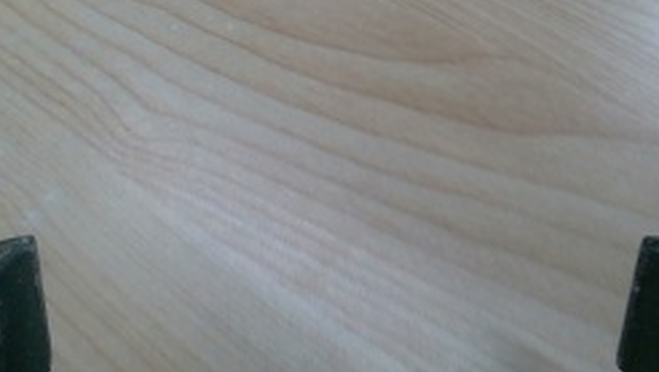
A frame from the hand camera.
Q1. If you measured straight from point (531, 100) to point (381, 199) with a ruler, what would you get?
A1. 47 mm

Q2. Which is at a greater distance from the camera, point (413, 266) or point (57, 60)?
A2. point (57, 60)

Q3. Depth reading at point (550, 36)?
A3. 162 mm

